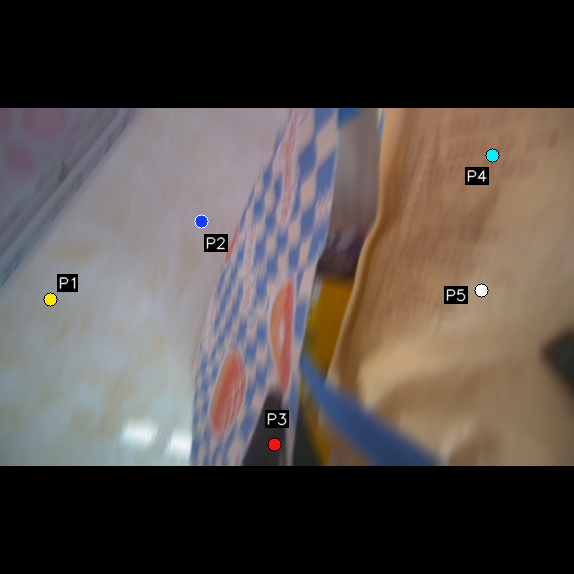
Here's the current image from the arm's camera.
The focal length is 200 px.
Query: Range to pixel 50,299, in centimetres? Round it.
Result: Around 25 centimeters.
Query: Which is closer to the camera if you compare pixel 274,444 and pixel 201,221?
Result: Pixel 274,444, I think.
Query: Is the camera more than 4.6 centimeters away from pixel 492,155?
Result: yes
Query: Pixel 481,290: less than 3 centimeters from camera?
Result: no
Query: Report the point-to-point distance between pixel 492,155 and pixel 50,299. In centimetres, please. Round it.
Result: Estimated: 40 centimeters.
